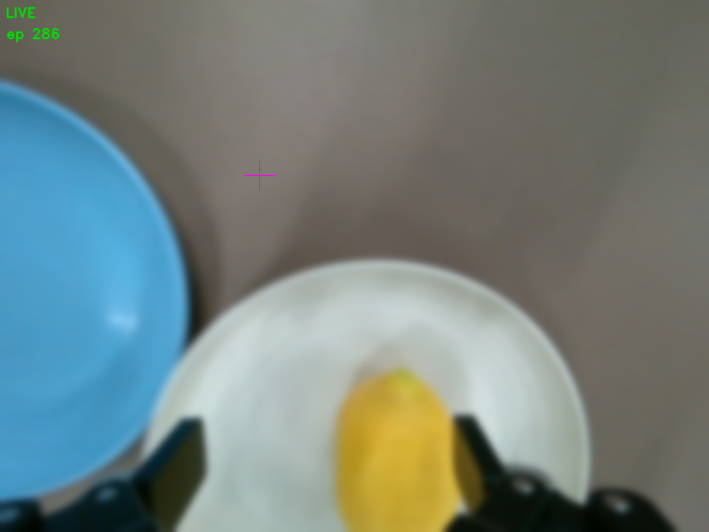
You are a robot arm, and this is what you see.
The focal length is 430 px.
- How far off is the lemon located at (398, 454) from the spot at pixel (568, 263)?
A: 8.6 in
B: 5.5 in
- B
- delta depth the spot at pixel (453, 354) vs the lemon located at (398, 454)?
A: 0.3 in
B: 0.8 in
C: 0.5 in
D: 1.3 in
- D
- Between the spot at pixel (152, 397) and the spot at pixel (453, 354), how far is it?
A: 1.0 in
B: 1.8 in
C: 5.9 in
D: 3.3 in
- C
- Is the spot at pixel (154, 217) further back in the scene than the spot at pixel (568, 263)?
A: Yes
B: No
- B
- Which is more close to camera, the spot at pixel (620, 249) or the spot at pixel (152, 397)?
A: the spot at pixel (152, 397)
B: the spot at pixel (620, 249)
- A
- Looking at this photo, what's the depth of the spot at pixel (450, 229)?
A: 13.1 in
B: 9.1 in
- B
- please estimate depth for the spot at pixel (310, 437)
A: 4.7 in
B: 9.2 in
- B
